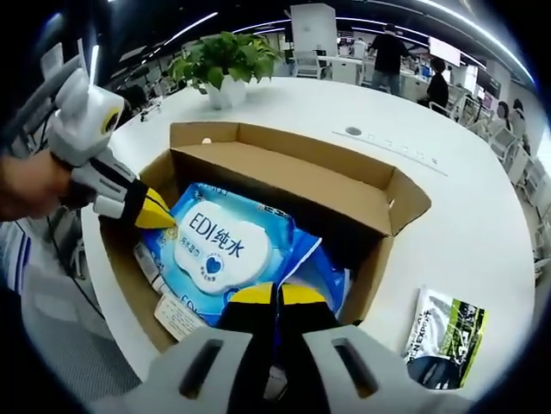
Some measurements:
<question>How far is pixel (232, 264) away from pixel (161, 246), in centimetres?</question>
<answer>9.5 cm</answer>
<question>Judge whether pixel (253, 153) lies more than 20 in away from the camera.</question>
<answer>No</answer>
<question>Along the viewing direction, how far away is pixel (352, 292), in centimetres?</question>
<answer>11.6 cm</answer>
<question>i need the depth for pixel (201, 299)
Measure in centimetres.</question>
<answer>12.6 cm</answer>
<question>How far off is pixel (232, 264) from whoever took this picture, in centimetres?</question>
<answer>13.5 cm</answer>
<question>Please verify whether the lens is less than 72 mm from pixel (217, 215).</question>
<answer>No</answer>
